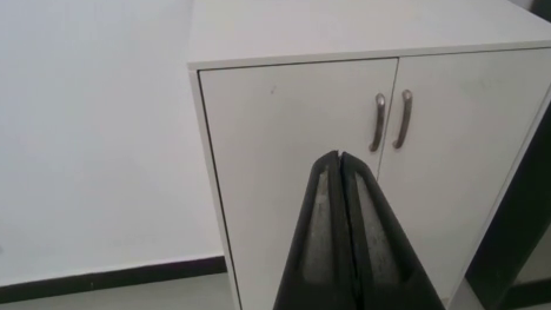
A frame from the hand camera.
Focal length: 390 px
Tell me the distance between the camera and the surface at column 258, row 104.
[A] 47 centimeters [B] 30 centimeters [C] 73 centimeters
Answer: A
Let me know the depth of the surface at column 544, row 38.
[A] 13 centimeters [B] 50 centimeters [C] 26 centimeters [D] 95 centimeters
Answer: B
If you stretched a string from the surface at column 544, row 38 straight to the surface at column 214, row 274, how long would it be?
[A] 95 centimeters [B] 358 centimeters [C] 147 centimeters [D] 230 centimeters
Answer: A
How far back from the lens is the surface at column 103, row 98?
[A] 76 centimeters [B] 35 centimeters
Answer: A
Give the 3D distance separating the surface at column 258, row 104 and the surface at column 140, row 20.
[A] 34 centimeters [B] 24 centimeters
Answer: A
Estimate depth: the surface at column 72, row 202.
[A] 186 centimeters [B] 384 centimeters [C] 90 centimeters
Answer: C
